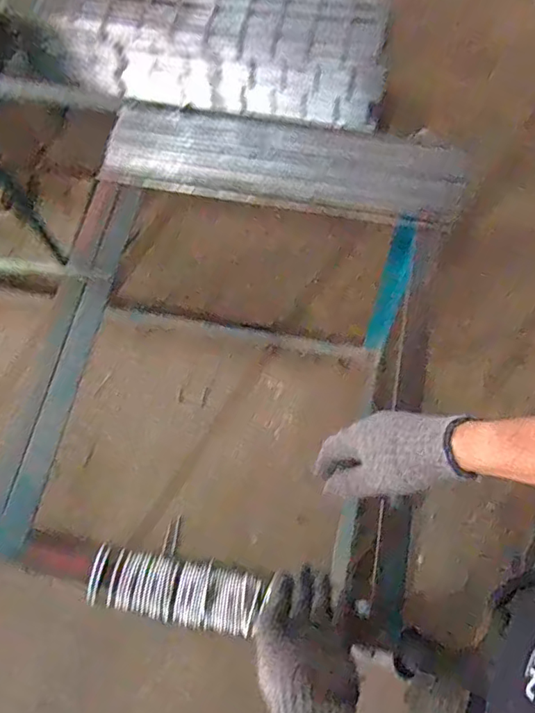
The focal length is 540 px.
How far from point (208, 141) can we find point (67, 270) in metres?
0.982

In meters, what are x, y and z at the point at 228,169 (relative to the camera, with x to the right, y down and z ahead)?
(-0.056, -0.277, 0.827)

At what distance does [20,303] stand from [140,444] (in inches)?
25.51

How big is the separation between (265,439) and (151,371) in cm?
38.8

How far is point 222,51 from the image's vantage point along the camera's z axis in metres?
1.728

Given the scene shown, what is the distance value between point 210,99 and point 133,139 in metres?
1.175

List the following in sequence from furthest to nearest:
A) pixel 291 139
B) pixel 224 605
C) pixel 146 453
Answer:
pixel 146 453
pixel 291 139
pixel 224 605

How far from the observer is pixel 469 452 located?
1.444ft

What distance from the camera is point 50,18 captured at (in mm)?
1773

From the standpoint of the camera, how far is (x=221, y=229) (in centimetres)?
166.7

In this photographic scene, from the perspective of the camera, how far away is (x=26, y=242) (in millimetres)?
1837

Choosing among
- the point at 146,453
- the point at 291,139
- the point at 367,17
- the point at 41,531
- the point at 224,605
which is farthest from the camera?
the point at 367,17

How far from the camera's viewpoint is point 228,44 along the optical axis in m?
1.723

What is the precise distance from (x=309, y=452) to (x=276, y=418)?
13.9 centimetres

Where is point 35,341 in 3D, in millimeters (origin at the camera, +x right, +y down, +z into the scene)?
(-727, -42, 1744)

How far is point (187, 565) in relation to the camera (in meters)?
0.611

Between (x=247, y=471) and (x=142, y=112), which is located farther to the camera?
(x=247, y=471)

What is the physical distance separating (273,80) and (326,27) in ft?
0.702

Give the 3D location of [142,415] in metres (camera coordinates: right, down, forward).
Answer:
(-0.358, 0.175, 1.575)

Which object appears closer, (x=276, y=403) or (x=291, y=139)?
(x=291, y=139)

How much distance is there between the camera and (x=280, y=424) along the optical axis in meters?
1.609

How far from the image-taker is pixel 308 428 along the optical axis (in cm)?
160.6

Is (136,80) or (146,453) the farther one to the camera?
(136,80)
